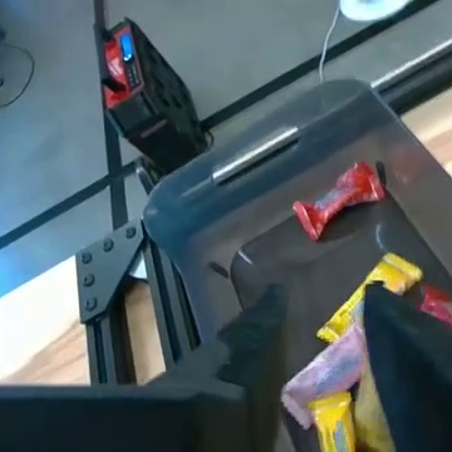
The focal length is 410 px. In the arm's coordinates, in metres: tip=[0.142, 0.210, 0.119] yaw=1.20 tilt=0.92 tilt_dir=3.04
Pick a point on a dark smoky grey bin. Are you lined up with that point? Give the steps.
Dark smoky grey bin: at (261, 165)
Spot straight below the gripper: (390, 381)
Offset right in the picture ~ -0.053 m
Offset up in the picture ~ 0.117 m
Picture right, in the arm's axes = (cos(yaw), sin(yaw)) = (cos(1.20), sin(1.20)) = (0.362, 0.932)
Picture up, in the arm's axes = (-sin(yaw), cos(yaw)) = (-0.932, 0.362)
Move = offset right * picture right + offset up * picture up = -0.053 * (0.362, 0.932) + 0.117 * (-0.932, 0.362) = (-0.128, -0.007) m
Goal = tip + move = (0.142, 0.210) + (-0.128, -0.007) = (0.014, 0.203) m
Distance to move = sqrt((-0.128)**2 + (-0.007)**2) = 0.128 m
Lined up (within 0.02 m)? 0.128 >= 0.02, so no
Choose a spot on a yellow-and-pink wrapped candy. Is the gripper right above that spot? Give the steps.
Yellow-and-pink wrapped candy: at (329, 378)
Spot straight below the gripper: (390, 381)
Offset right in the picture ~ -0.029 m
Offset up in the picture ~ 0.000 m
Picture right, in the arm's axes = (cos(yaw), sin(yaw)) = (cos(1.20), sin(1.20)) = (0.362, 0.932)
Picture up, in the arm's axes = (-sin(yaw), cos(yaw)) = (-0.932, 0.362)
Move = offset right * picture right + offset up * picture up = -0.029 * (0.362, 0.932) + 0.000 * (-0.932, 0.362) = (-0.010, -0.027) m
Goal = tip + move = (0.142, 0.210) + (-0.010, -0.027) = (0.132, 0.183) m
Distance to move = sqrt((-0.010)**2 + (-0.027)**2) = 0.029 m
Lined up (within 0.02 m)? 0.029 >= 0.02, so no
